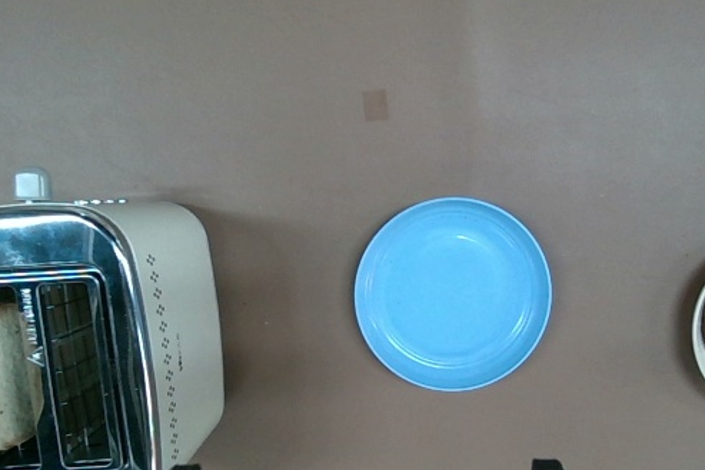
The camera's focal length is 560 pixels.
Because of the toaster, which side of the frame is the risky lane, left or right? Left.
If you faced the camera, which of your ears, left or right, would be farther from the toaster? Left.
